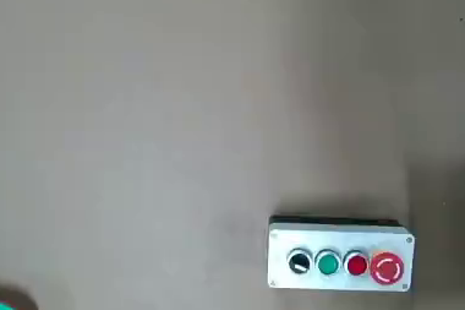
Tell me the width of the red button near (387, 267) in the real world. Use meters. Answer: about 0.04 m
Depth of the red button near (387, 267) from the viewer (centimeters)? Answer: about 54 cm
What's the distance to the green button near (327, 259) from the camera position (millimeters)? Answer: about 548 mm
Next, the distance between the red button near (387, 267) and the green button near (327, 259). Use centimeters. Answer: about 7 cm
